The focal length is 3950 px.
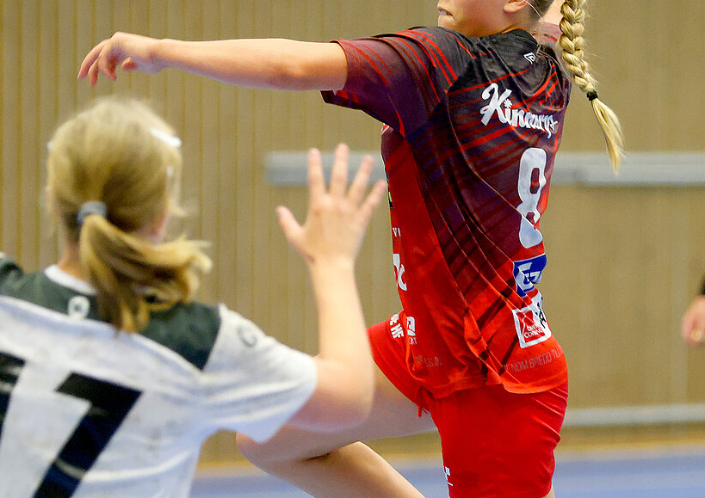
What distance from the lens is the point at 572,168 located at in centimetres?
2893

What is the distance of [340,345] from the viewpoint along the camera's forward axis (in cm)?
559

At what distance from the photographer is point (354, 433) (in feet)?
26.3

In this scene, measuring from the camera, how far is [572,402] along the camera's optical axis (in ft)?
95.5

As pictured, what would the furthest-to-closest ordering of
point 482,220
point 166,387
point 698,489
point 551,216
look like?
point 551,216
point 698,489
point 482,220
point 166,387

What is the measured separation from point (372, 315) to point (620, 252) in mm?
2800

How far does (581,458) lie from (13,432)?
74.4 feet

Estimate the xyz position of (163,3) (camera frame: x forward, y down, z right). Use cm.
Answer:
(2586, -160, -124)

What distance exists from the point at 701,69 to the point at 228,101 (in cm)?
501

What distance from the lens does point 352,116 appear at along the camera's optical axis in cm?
2733

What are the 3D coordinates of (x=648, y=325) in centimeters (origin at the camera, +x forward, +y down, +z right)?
(2965, 57, 222)

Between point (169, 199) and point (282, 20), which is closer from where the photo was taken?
point (169, 199)

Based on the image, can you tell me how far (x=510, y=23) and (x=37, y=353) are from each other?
9.17 ft

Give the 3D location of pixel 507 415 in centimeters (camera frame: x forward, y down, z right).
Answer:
(763, 32, 30)

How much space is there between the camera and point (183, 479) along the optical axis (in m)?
5.49

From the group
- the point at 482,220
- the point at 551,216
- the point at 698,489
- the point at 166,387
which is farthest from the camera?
the point at 551,216

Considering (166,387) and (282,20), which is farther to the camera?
(282,20)

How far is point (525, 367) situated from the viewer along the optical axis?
7715mm

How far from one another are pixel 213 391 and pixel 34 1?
19956 millimetres

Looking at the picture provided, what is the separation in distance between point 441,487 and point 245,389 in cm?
1798

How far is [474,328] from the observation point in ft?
25.1

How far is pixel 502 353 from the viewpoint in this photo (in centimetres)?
766

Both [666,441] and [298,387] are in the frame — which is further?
[666,441]
